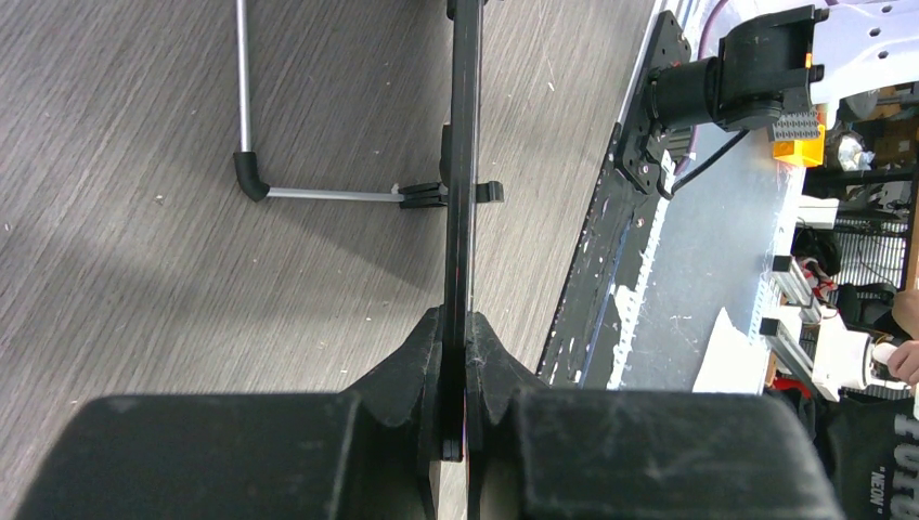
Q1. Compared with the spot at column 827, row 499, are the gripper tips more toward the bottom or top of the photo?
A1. Top.

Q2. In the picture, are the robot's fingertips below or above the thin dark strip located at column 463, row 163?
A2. Below.

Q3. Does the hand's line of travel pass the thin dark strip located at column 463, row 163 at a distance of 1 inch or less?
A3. No.

